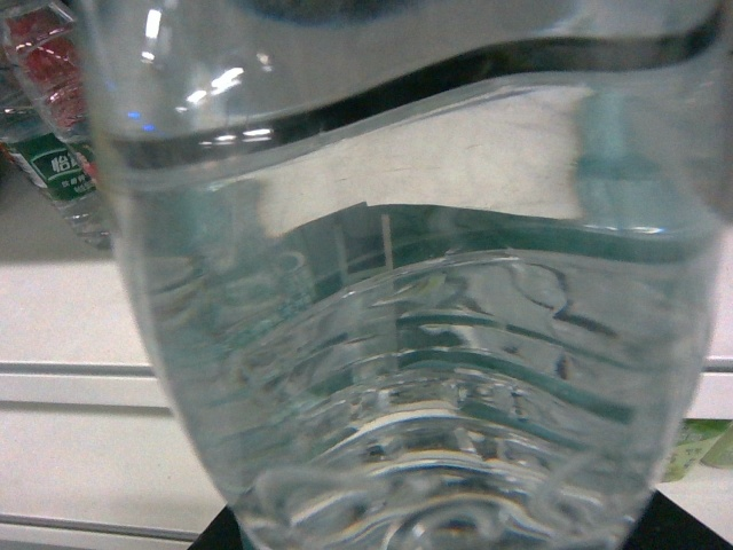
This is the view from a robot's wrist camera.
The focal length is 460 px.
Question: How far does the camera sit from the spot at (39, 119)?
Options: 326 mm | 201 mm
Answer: 326 mm

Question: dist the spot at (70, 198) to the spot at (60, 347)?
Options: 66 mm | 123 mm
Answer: 123 mm

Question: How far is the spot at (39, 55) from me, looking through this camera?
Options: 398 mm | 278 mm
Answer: 278 mm

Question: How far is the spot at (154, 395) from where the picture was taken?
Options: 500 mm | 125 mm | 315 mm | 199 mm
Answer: 315 mm

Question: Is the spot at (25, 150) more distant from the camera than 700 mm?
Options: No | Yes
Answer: No

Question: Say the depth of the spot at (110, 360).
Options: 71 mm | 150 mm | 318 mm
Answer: 318 mm

